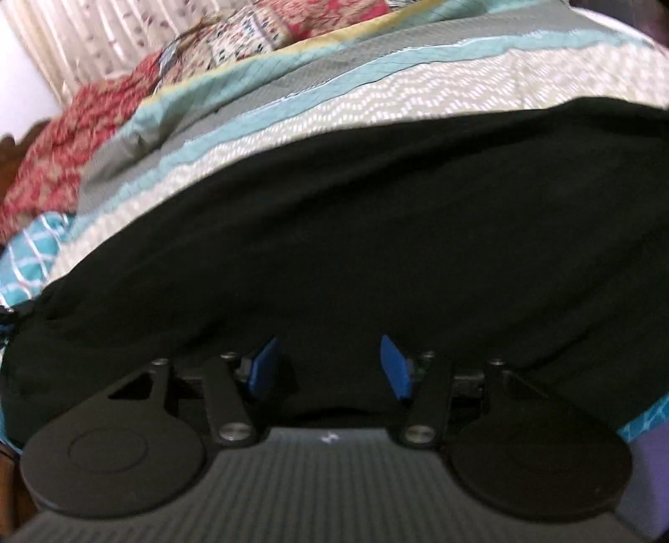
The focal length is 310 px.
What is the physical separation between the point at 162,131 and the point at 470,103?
744 millimetres

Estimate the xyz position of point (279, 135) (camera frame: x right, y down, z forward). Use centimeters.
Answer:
(-7.3, -19.9, 43.5)

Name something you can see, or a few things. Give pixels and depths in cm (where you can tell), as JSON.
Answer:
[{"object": "pants", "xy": [356, 233]}, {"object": "quilt", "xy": [376, 100], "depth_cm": 37.8}]

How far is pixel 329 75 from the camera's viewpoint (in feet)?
1.69

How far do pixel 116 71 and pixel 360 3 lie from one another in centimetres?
123.6

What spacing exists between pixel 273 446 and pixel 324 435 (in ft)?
0.04

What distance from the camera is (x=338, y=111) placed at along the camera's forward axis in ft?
1.33

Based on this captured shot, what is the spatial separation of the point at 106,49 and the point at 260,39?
3.485 ft

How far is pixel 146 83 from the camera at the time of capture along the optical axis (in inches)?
32.46

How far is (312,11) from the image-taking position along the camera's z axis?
0.55 metres

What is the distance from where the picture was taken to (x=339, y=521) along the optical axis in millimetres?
34

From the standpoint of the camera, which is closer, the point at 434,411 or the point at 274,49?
the point at 434,411

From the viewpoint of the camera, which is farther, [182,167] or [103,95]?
[103,95]

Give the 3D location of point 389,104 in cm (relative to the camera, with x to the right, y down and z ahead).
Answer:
(8.0, -20.9, 35.3)

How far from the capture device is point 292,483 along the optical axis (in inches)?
1.67

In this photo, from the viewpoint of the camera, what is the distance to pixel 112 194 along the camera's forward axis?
70.5 centimetres

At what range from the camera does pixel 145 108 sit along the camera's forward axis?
0.68m

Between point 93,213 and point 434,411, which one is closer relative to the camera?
point 434,411
